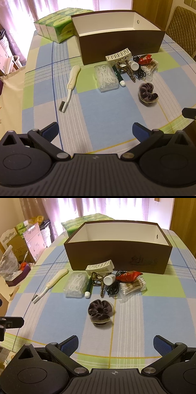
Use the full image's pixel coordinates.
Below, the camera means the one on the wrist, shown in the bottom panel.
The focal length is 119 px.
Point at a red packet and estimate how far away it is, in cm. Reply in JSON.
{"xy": [128, 276], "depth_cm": 31.4}
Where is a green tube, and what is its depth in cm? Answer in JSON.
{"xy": [88, 288], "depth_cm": 34.0}
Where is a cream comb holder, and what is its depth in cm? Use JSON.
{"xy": [100, 268], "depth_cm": 33.5}
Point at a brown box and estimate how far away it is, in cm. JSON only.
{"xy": [118, 256], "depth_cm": 32.8}
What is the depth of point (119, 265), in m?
0.36
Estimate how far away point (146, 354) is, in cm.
24.6
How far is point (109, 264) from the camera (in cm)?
32.7
